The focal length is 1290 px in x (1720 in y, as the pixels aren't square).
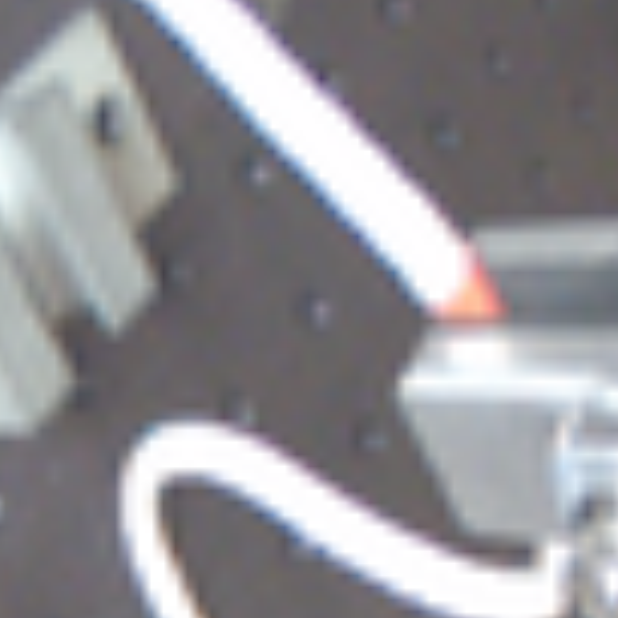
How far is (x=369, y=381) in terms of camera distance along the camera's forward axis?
0.270 metres

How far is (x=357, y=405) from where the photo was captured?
267mm

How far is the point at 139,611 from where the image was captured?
23.1cm

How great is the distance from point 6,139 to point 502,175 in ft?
0.444

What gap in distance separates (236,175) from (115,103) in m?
0.031

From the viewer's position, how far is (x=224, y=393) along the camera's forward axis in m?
0.245

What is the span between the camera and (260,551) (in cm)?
25.0

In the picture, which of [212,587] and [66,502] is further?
[212,587]

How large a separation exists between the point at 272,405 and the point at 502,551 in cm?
7.5

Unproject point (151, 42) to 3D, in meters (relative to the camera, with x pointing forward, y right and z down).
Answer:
(0.237, -0.029, -0.037)

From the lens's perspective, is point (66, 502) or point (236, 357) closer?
point (66, 502)

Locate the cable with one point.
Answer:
[284,502]

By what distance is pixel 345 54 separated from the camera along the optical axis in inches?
10.59

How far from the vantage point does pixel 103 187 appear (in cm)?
19.6

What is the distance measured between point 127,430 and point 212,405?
19 mm

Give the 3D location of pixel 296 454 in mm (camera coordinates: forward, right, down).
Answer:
(257, -2, 22)

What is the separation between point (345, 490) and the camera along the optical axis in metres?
0.265
